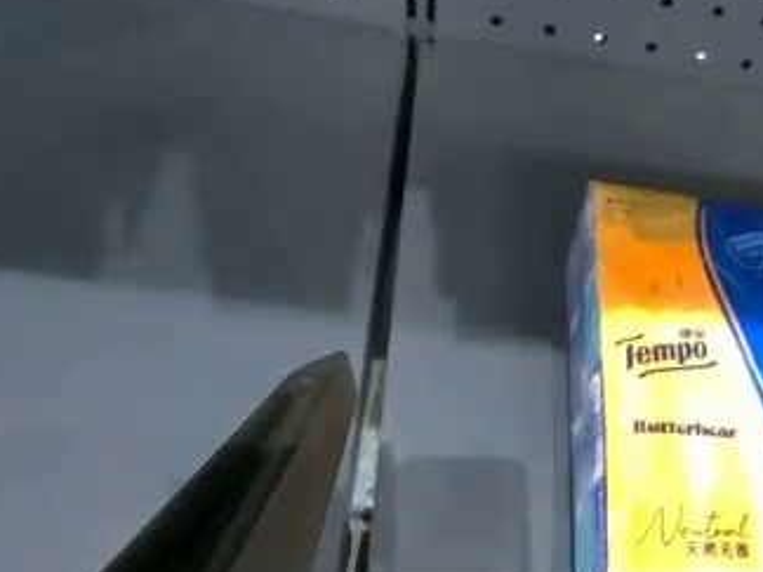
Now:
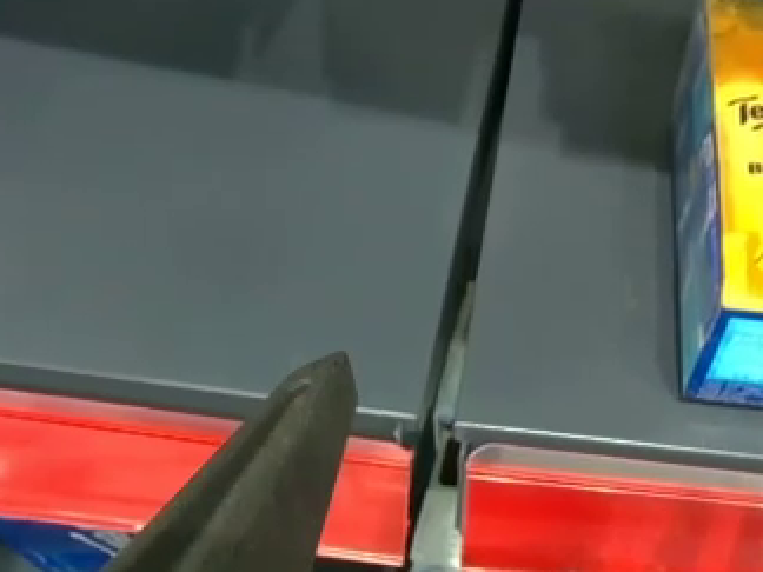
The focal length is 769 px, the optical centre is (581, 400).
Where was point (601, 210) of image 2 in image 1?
[496, 410]
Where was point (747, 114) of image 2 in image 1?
[633, 357]
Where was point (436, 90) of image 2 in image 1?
[322, 273]
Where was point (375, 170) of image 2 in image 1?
[262, 385]
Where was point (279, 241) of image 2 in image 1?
[165, 488]
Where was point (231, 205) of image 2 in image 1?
[111, 448]
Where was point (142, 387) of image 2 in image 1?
out of view
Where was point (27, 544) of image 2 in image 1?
out of view
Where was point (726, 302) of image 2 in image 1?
out of view
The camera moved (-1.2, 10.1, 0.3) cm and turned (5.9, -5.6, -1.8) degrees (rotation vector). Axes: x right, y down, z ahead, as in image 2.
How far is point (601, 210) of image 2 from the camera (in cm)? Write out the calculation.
Match in image 1: (496, 410)
Lens distortion: small
With the camera's turn undone = (496, 410) rotated by (-5.9, 5.6, 1.8) degrees = (570, 488)
Disparity in y = 488 - 210 = 278 px
Pixels from centre = 488 - 400 = 88 px
Depth = (focal length × move down - pixels from centre × move ahead) / disparity = (769 × 10.1 - 88 × 0.3) / 278 = (7766.9 - 26.4) / 278 = 7740.5 / 278 = 27.8 cm
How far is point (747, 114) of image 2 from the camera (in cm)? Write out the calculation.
Match in image 1: (633, 357)
Lens distortion: small
With the camera's turn undone = (633, 357) rotated by (-5.9, 5.6, 1.8) degrees = (709, 439)
Disparity in y = 439 - 114 = 325 px
Pixels from centre = 439 - 400 = 39 px
Depth = (focal length × move down - pixels from centre × move ahead) / disparity = (769 × 10.1 - 39 × 0.3) / 325 = (7766.9 - 11.7) / 325 = 7755.2 / 325 = 23.9 cm
